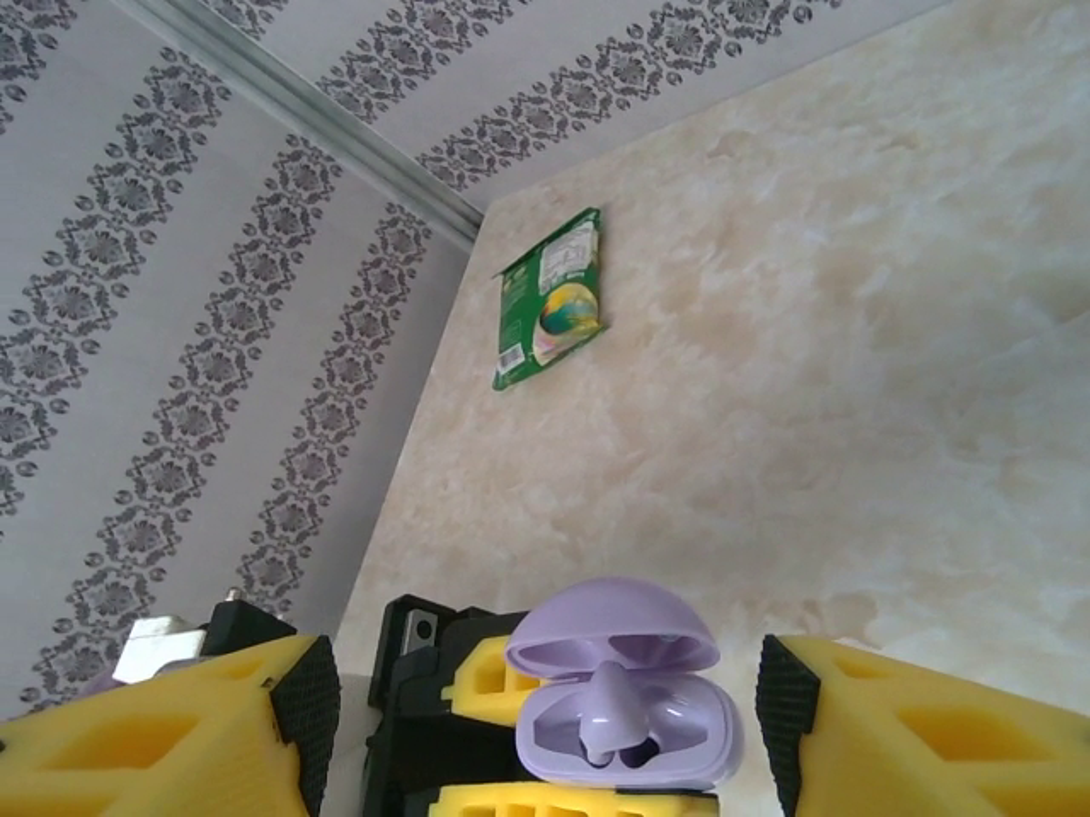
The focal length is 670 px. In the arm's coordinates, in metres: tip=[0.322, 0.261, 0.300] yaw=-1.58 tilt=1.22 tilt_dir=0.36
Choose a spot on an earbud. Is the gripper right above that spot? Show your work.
Earbud: pixel (615, 714)
Spot straight below the gripper: (1069, 805)
Gap right in the image ≈ -0.024 m
Gap up in the image ≈ 0.004 m
Image right, in the arm's axes = (cos(yaw), sin(yaw)) = (cos(-1.58), sin(-1.58)) = (-0.009, -1.000)
Image up, in the arm's axes = (-sin(yaw), cos(yaw)) = (1.000, -0.009)
Move = gap right × image right + gap up × image up = -0.024 × (-0.009, -1.000) + 0.004 × (1.000, -0.009) = (0.004, 0.024) m
Goal = tip + move = (0.322, 0.261) + (0.004, 0.024) = (0.326, 0.285) m
Length of the move = √(0.004² + 0.024²) = 0.024 m
Lined up (within 0.02 m)? 0.024 ≥ 0.02, so no
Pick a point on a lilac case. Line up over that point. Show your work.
Lilac case: pixel (619, 645)
Spot straight below the gripper: (1069, 805)
Gap right in the image ≈ -0.025 m
Gap up in the image ≈ 0.018 m
Image right, in the arm's axes = (cos(yaw), sin(yaw)) = (cos(-1.58), sin(-1.58)) = (-0.009, -1.000)
Image up, in the arm's axes = (-sin(yaw), cos(yaw)) = (1.000, -0.009)
Move = gap right × image right + gap up × image up = -0.025 × (-0.009, -1.000) + 0.018 × (1.000, -0.009) = (0.018, 0.025) m
Goal = tip + move = (0.322, 0.261) + (0.018, 0.025) = (0.340, 0.286) m
Length of the move = √(0.018² + 0.025²) = 0.031 m
Lined up before the move (within 0.02 m)? 0.031 ≥ 0.02, so no
